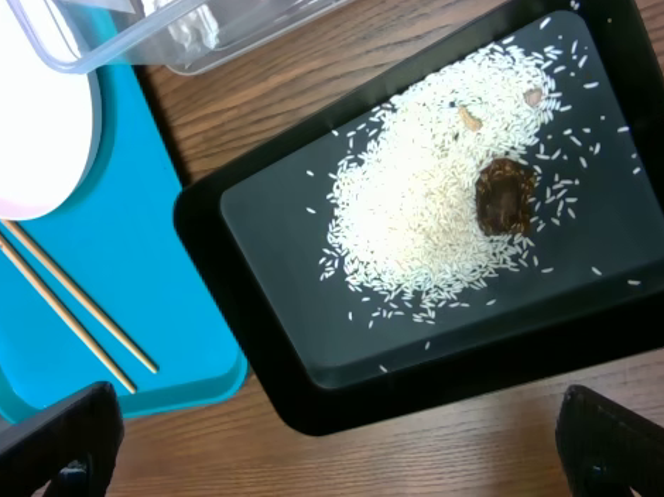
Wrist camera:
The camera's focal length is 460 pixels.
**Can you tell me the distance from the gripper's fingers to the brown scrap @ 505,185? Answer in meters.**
0.202

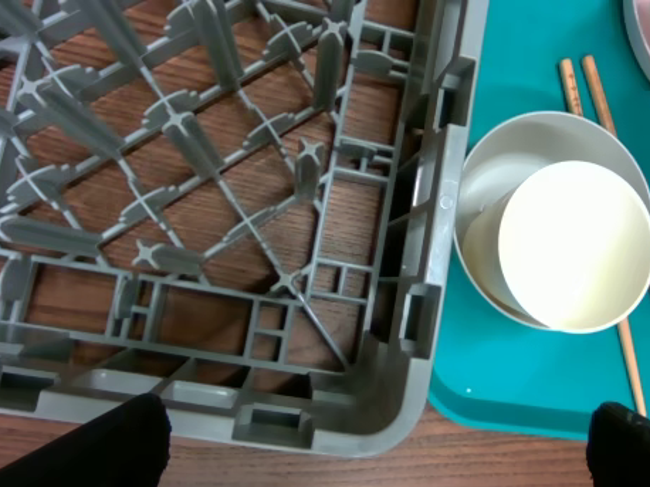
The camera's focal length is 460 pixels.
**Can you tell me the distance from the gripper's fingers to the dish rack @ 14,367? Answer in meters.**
0.159

